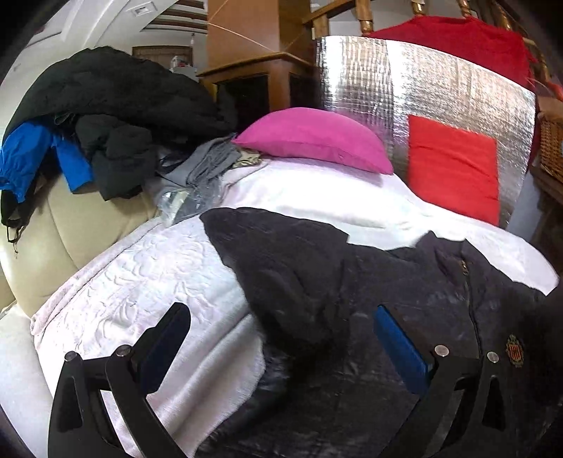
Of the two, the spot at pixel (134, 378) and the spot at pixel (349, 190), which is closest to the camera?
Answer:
spot at pixel (134, 378)
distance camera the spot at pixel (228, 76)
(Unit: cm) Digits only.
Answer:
68.0
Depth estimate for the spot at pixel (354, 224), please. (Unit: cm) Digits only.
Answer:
45.4
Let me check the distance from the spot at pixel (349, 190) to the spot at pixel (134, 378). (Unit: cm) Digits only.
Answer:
50.0
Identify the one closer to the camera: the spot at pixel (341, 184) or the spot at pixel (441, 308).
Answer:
spot at pixel (441, 308)
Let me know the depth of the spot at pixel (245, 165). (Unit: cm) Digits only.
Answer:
55.0
